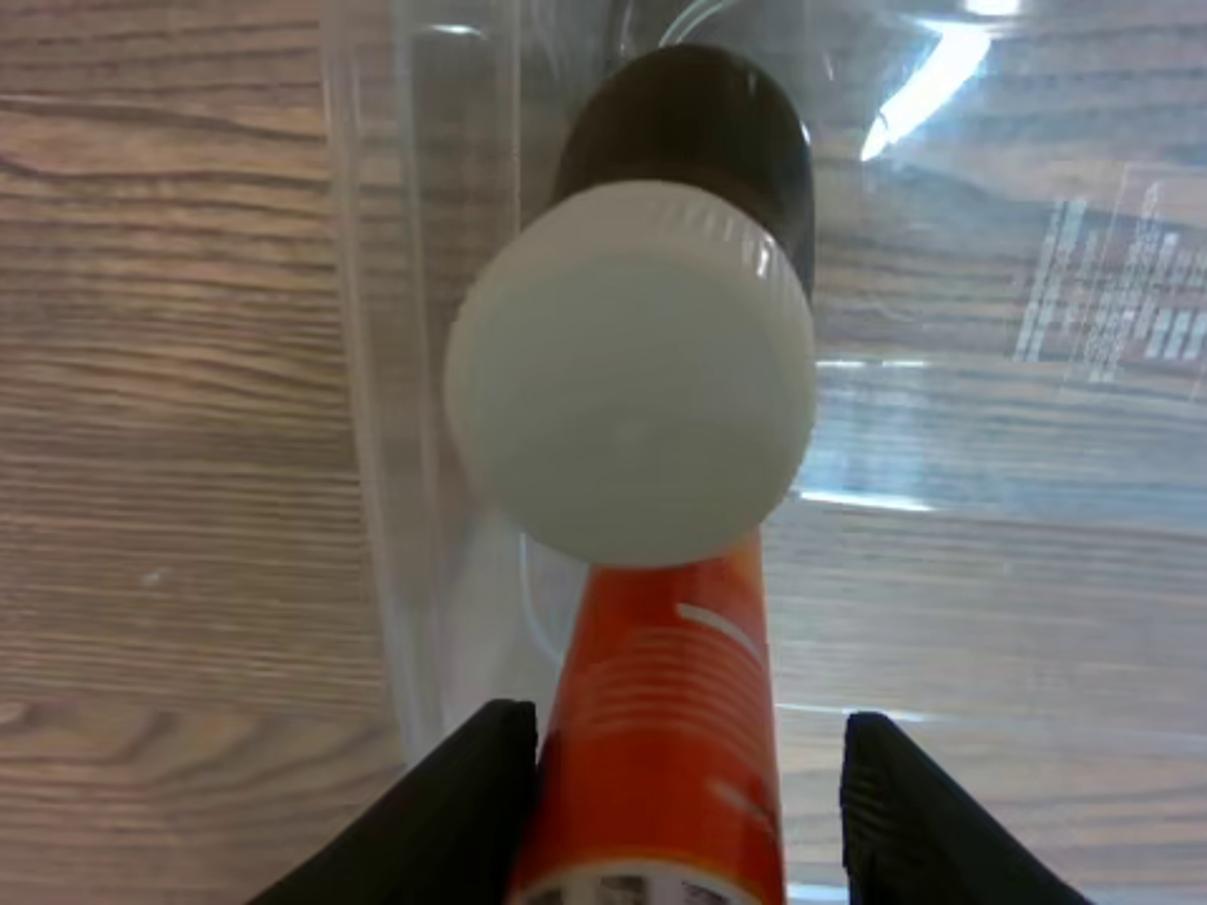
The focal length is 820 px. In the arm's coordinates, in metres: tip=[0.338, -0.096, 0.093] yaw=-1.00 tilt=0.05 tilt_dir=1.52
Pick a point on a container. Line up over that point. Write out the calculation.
Container: pixel (1125, 531)
Going straight down, the gripper lands at: (699, 417)
Offset right in the image ≈ 0.103 m
Offset up in the image ≈ -0.027 m
Image right, in the arm's axes = (cos(yaw), sin(yaw)) = (cos(-1.00), sin(-1.00)) = (0.540, -0.841)
Image up, in the arm's axes = (-sin(yaw), cos(yaw)) = (0.841, 0.540)
Move = offset right × image right + offset up × image up = 0.103 × (0.540, -0.841) + (-0.027) × (0.841, 0.540) = (0.033, -0.101) m
New position = tip + move = (0.338, -0.096) + (0.033, -0.101) = (0.371, -0.197) m
Distance to move = √(0.033² + (-0.101)²) = 0.106 m
Lined up already (within 0.02 m)? 0.106 ≥ 0.02, so no
